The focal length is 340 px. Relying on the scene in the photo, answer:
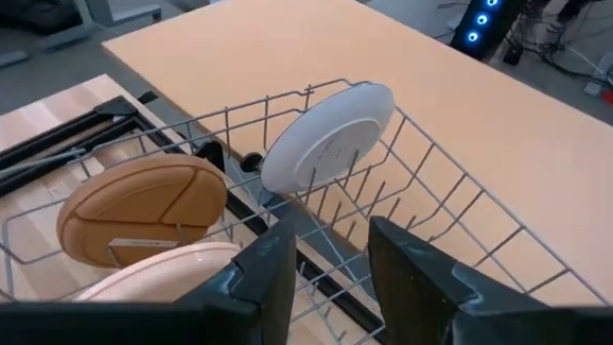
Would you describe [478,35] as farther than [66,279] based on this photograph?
Yes

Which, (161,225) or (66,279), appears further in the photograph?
(66,279)

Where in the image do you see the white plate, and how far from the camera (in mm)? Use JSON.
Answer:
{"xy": [330, 136], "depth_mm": 432}

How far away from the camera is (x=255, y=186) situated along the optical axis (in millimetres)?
605

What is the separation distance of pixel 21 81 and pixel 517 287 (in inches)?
90.26

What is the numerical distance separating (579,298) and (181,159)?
61.9 centimetres

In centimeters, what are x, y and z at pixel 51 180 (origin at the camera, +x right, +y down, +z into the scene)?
(-42.7, 1.4, 56.7)

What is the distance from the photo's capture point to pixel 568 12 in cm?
236.5

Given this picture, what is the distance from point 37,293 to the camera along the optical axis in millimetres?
454

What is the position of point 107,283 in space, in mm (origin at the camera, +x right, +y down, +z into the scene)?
(-159, 89, 270)

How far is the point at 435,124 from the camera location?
76.8cm

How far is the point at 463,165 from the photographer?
2.288 ft

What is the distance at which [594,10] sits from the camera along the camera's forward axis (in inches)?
94.06

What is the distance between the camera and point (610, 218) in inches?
25.83

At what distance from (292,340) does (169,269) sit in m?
0.243

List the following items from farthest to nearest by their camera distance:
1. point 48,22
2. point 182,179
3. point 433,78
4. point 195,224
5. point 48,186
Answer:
point 48,22 → point 433,78 → point 48,186 → point 195,224 → point 182,179

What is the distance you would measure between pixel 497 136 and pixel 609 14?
7.967 feet

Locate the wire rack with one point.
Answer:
(426, 217)

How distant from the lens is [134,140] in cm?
64.2
